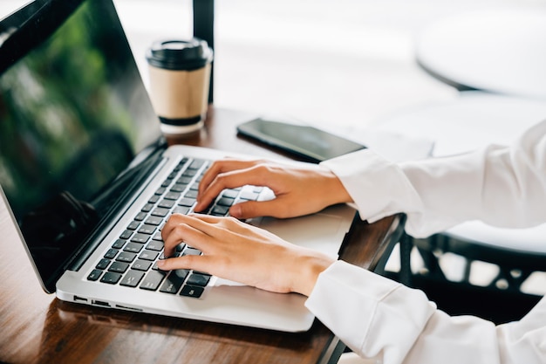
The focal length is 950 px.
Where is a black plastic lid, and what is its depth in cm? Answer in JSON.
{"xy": [180, 54], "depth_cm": 125.3}
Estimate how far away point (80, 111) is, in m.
1.07
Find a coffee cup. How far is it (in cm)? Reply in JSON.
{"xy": [180, 84], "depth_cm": 127.8}
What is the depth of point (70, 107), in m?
1.05
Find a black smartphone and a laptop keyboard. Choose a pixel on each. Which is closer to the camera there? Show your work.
Black smartphone: pixel (298, 139), depth ~ 125.9 cm
Laptop keyboard: pixel (150, 242), depth ~ 103.1 cm
Depths: 103.1 < 125.9
Answer: laptop keyboard
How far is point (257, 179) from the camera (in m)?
1.11
